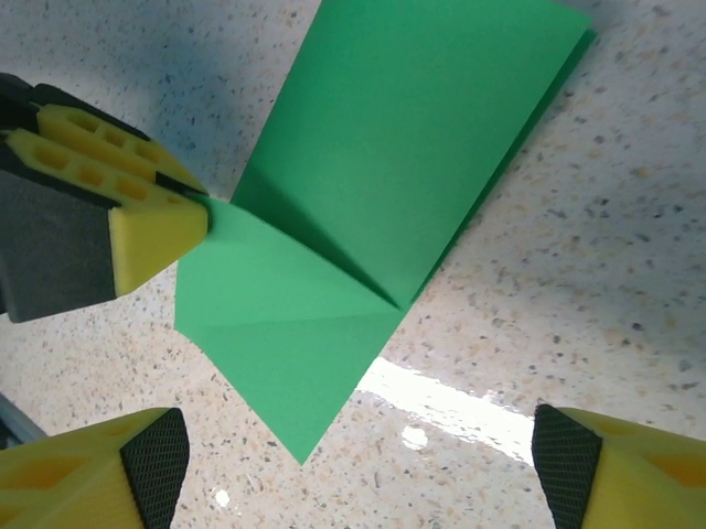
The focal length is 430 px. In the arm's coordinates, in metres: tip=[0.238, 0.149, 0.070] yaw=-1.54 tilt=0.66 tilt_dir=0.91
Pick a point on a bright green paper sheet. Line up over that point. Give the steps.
Bright green paper sheet: pixel (410, 99)
Spot straight below the gripper: (457, 360)
Gap right in the picture ≈ -0.014 m
Gap up in the picture ≈ 0.088 m
Picture right, in the arm's axes = (cos(yaw), sin(yaw)) = (cos(-1.54), sin(-1.54)) = (0.031, -1.000)
Picture up, in the arm's axes = (-sin(yaw), cos(yaw)) = (1.000, 0.031)
Move = gap right · picture right + gap up · picture up = -0.014 · (0.031, -1.000) + 0.088 · (1.000, 0.031) = (0.088, 0.017) m
New position = tip + move = (0.238, 0.149) + (0.088, 0.017) = (0.326, 0.166) m
Distance to move = √(0.088² + 0.017²) = 0.090 m
Lined up to begin with (within 0.02 m)? 0.090 ≥ 0.02, so no
